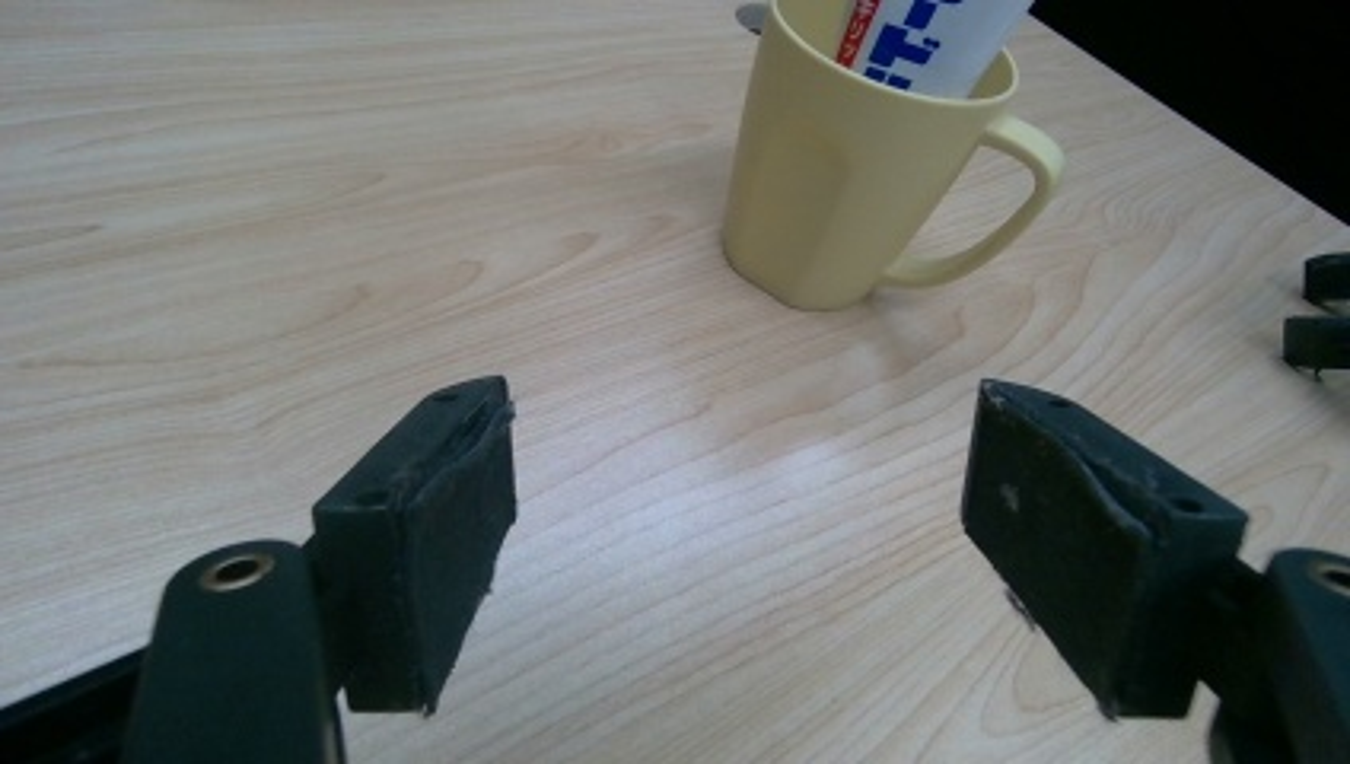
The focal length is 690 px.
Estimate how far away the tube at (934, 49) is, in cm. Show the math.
True size ≈ 4.8 cm
Edge pixels: (838, 49), (1001, 49)
Size in pixels = 1001 − 838 = 163 px
Distance = focal length × true size ÷ size in pixels = 690 × 4.8 ÷ 163 = 20.3 cm
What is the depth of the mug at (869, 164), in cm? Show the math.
True size ≈ 10.6 cm
Edge pixels: (740, 136), (1044, 204)
Size in pixels = √((1044 − 740)² + (204 − 136)²) = 312 px
Distance = focal length × true size ÷ size in pixels = 690 × 10.6 ÷ 312 = 23.4 cm
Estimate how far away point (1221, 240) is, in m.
0.389
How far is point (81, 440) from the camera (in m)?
0.195
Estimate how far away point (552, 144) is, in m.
0.322
